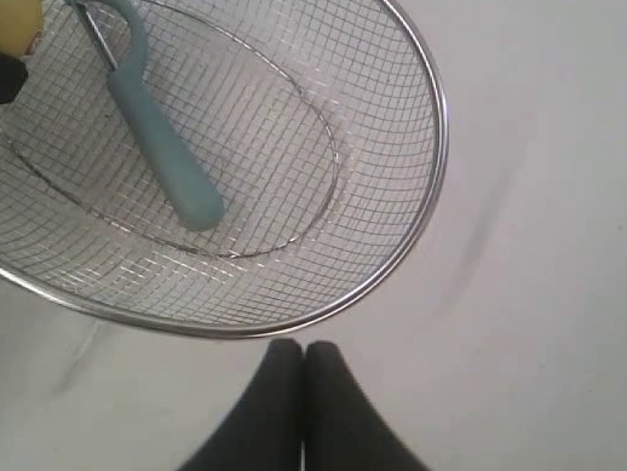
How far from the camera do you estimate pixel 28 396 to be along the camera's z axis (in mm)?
307

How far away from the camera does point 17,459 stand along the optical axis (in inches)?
11.86

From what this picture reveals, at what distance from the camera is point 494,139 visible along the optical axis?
337mm

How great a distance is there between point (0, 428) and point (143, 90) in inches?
7.44

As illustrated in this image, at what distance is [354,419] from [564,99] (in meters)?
0.307

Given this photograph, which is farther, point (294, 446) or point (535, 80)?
point (535, 80)

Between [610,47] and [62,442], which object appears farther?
[610,47]

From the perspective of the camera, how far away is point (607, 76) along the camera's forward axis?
13.58 inches

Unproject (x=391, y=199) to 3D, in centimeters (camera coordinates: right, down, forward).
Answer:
(4.3, -2.0, 32.9)

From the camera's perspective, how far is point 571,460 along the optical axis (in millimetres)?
305

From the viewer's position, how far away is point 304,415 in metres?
0.096

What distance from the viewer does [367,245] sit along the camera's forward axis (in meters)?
0.322

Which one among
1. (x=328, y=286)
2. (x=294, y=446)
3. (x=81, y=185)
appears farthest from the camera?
(x=81, y=185)

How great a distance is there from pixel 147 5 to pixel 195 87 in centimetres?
5.7

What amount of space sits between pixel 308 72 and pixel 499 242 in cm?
14.3

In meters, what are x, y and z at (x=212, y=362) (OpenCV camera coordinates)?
(-0.053, 0.066, 0.312)

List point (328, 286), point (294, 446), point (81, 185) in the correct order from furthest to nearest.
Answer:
point (81, 185) > point (328, 286) > point (294, 446)

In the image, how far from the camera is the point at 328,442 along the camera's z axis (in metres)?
0.081

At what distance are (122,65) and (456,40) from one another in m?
0.190

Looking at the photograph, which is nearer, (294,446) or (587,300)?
(294,446)

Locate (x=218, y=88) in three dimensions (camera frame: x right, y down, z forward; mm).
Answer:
(-55, -84, 342)

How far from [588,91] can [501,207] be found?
86 millimetres

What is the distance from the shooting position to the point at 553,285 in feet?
1.057
